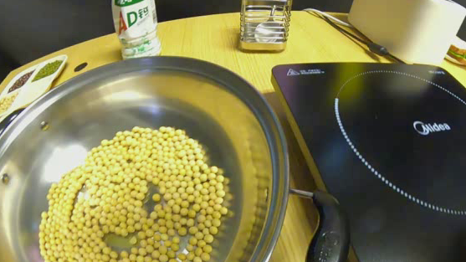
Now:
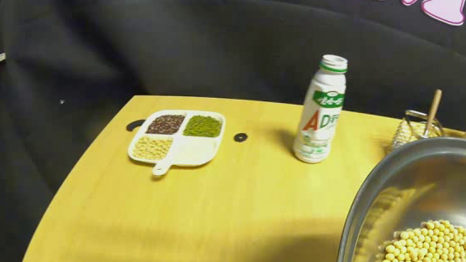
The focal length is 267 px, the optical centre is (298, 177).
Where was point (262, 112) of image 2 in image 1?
[111, 40]
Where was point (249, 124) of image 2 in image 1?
[94, 53]
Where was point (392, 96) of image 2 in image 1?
out of view
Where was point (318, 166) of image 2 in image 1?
hidden
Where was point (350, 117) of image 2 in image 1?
[204, 24]
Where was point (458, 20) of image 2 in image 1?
out of view
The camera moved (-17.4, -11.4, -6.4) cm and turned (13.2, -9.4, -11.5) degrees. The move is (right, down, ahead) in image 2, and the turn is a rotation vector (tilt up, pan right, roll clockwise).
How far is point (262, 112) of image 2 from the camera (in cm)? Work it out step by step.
Same point in image 1: (111, 40)
Lens distortion: too large to triangulate
Depth by eye ~ 56.4 cm
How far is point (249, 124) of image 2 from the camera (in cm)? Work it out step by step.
Same point in image 1: (94, 53)
Lens distortion: too large to triangulate
Depth by eye ~ 51.9 cm
